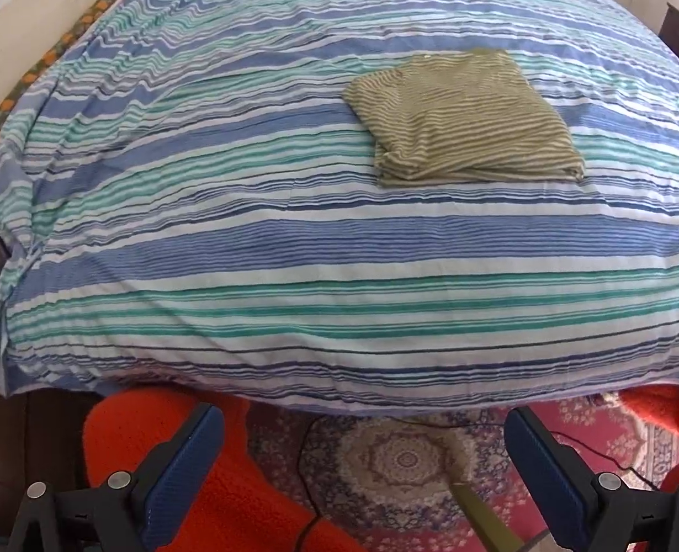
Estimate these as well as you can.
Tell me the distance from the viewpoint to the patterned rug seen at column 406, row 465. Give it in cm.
61.8 cm

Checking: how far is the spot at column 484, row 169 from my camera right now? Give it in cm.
31.7 cm

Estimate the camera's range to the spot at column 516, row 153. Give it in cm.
30.7 cm

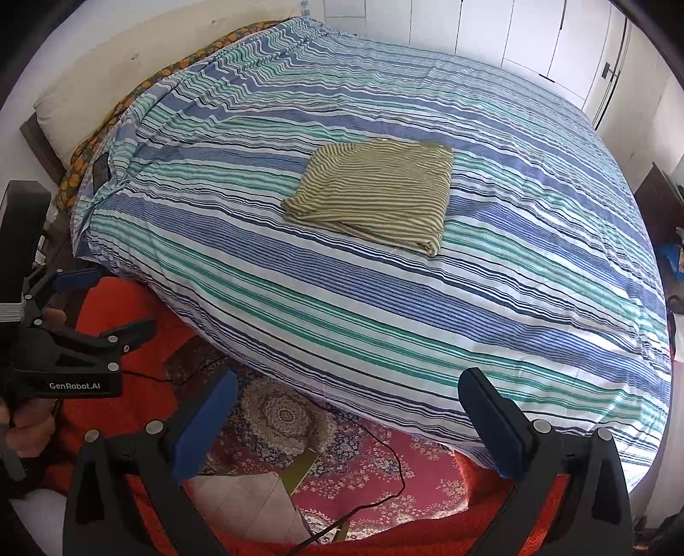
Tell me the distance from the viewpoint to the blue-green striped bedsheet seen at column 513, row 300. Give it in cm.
30.6 cm

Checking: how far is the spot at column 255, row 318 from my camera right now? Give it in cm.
32.1 cm

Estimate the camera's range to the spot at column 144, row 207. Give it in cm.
42.3 cm

